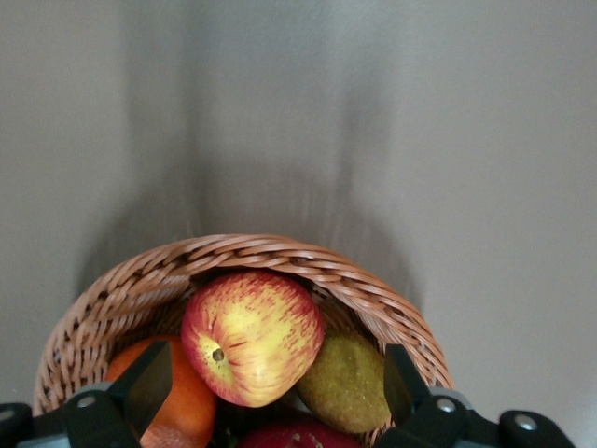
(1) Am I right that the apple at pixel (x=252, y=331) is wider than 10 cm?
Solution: No
